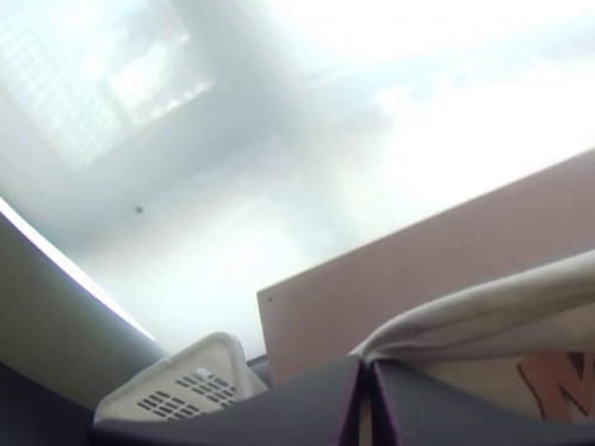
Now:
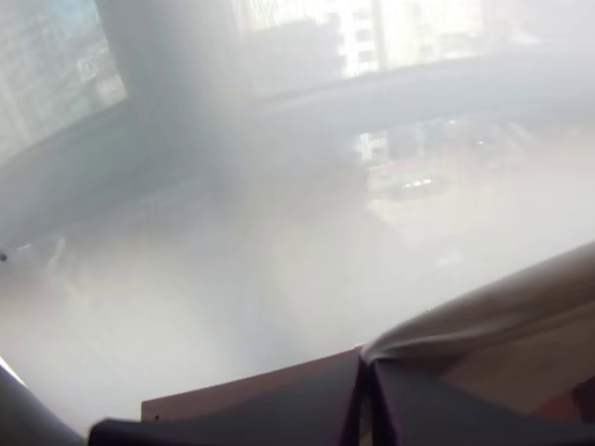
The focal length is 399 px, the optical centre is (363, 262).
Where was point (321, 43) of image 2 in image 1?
[349, 36]
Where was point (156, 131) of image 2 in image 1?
[246, 107]
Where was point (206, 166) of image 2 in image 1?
[283, 126]
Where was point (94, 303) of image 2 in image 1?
[202, 240]
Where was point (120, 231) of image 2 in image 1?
[224, 180]
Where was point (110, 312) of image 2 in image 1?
[215, 245]
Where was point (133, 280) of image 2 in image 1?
[234, 215]
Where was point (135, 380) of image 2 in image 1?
[234, 302]
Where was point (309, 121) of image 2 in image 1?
[348, 87]
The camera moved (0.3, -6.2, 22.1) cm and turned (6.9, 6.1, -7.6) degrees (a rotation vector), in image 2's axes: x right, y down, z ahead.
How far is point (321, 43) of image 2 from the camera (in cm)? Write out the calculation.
Match in image 1: (349, 36)
Lens distortion: too large to triangulate
Estimated depth ≈ 36.4 cm
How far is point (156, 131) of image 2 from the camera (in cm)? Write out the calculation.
Match in image 1: (246, 107)
Lens distortion: too large to triangulate
Estimated depth ≈ 37.0 cm
